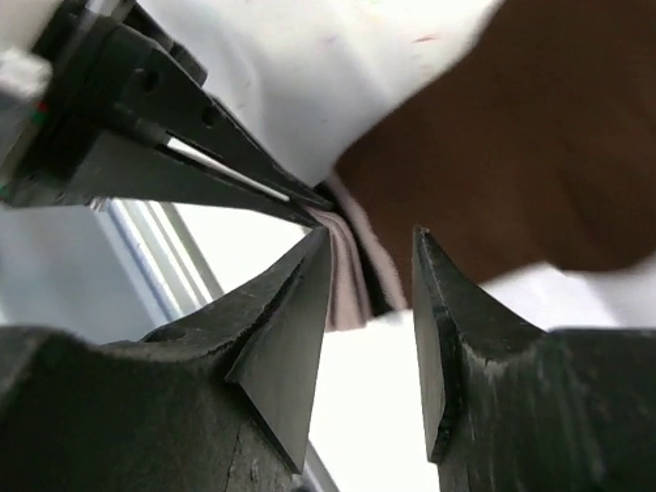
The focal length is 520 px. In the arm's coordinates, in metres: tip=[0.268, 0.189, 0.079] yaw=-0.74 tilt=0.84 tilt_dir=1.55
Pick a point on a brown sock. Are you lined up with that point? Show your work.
Brown sock: at (565, 148)
Going straight down, the gripper lands at: (482, 185)
Error right in the picture ≈ 0.031 m
Error up in the picture ≈ 0.019 m
Picture right, in the arm's axes = (cos(yaw), sin(yaw)) = (cos(-0.74), sin(-0.74)) = (0.738, -0.674)
Picture up, in the arm's axes = (-sin(yaw), cos(yaw)) = (0.674, 0.738)
Move = error right · picture right + error up · picture up = 0.031 · (0.738, -0.674) + 0.019 · (0.674, 0.738) = (0.036, -0.007) m
Target = tip + move = (0.268, 0.189) + (0.036, -0.007) = (0.304, 0.182) m
Distance to move = √(0.036² + (-0.007)²) = 0.037 m
Lined up (within 0.02 m)? 0.037 ≥ 0.02, so no
